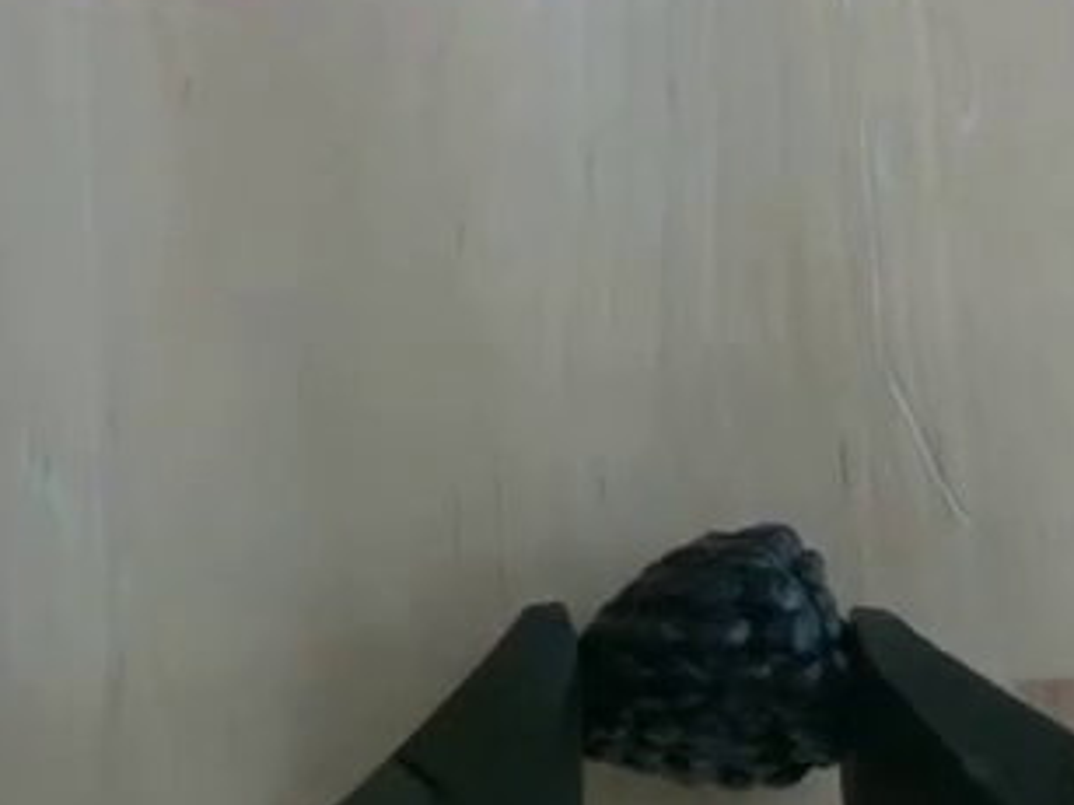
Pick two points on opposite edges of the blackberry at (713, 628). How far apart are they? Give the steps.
True size ≈ 2.2 cm
Edges: (713, 533), (713, 782)
Apparent size = 782 − 533 = 249 px
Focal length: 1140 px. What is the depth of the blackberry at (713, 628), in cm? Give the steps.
Distance from the camera = focal length × true size / apparent size = 1140 × 2.2 / 249 = 10.1 cm
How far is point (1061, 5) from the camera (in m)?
0.12
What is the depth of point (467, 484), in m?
0.11
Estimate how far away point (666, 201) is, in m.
0.12
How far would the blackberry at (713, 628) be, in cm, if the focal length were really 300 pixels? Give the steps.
Distance from the camera = focal length × true size / apparent size = 300 × 2.2 / 249 = 2.7 cm
